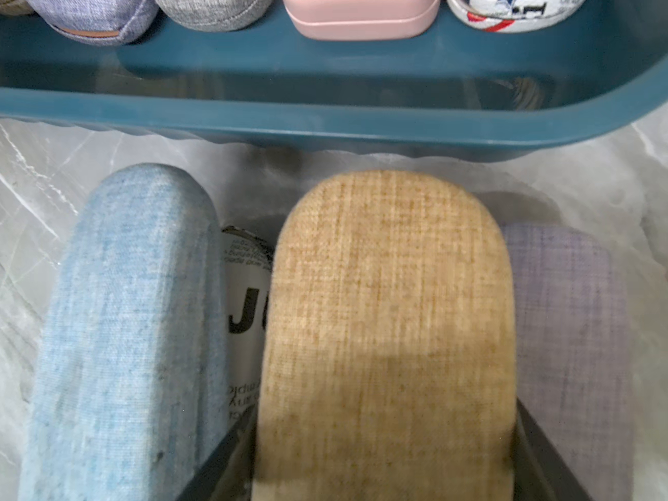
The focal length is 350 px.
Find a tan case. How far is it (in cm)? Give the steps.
Pixel: (384, 292)
Edges: (264, 351), (515, 358)
Apparent size = sqrt((515 - 264)**2 + (358 - 351)**2) = 251 px
Actual size ~ 5.6 cm
Distance from the camera = focal length * actual size / apparent size = 350 * 5.6 / 251 = 7.8 cm
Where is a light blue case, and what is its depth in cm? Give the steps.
Pixel: (125, 346)
Edges: (40, 343), (226, 368)
Apparent size = sqrt((226 - 40)**2 + (368 - 343)**2) = 188 px
Actual size ~ 5.2 cm
Distance from the camera = focal length * actual size / apparent size = 350 * 5.2 / 188 = 9.7 cm
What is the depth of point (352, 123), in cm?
8.8
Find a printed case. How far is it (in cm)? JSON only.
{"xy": [245, 308], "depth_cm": 12.5}
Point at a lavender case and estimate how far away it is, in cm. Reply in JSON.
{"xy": [570, 335], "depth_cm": 10.8}
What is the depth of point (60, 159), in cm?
19.3
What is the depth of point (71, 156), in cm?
19.2
